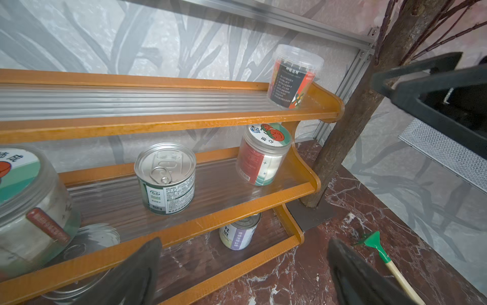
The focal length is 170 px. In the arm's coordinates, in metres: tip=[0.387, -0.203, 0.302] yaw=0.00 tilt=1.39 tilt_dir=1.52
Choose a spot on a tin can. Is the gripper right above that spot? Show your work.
Tin can: at (166, 179)
Spot straight below the gripper: below the picture
Gap right in the picture ≈ -0.078 m
Gap up in the picture ≈ 0.102 m
Picture right, in the arm's axes = (cos(yaw), sin(yaw)) = (cos(0.00), sin(0.00)) = (1.000, 0.000)
Picture up, in the arm's axes = (-sin(yaw), cos(yaw)) = (0.000, 1.000)
Move = gap right × picture right + gap up × picture up = -0.078 × (1.000, 0.000) + 0.102 × (0.000, 1.000) = (-0.078, 0.102) m
Goal = tip + move = (0.387, -0.203) + (-0.078, 0.102) = (0.309, -0.101) m
Length of the move = √((-0.078)² + 0.102²) = 0.128 m
Lined up (within 0.02 m)? 0.128 ≥ 0.02, so no
